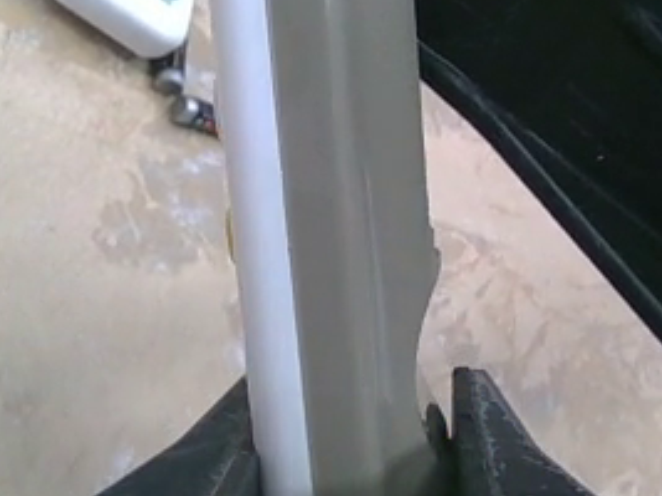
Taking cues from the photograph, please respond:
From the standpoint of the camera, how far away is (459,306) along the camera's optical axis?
0.429m

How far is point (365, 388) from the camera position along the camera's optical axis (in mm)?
104

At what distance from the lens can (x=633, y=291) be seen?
0.113 m

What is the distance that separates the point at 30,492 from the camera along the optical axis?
251 millimetres

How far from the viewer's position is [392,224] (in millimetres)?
107

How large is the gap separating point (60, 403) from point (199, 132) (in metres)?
0.116

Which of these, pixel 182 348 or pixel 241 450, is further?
pixel 182 348

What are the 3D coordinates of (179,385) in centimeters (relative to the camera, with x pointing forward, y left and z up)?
(29.8, 4.5, -4.1)

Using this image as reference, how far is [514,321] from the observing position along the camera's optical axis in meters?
0.459

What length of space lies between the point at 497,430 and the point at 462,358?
30.4 centimetres

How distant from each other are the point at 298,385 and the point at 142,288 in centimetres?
20.4

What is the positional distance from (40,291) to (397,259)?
7.43 inches

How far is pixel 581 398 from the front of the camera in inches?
18.93

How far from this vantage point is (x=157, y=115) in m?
0.332

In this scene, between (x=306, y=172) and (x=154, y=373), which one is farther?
(x=154, y=373)

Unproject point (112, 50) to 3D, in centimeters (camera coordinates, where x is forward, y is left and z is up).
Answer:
(32.8, 7.2, 6.6)

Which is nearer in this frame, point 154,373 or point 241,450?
point 241,450

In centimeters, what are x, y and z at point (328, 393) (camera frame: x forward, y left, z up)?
(10.4, 0.0, -1.5)

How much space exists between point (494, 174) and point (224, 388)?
0.234 m

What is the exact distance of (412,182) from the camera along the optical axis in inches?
4.32

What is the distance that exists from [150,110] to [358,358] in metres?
0.242
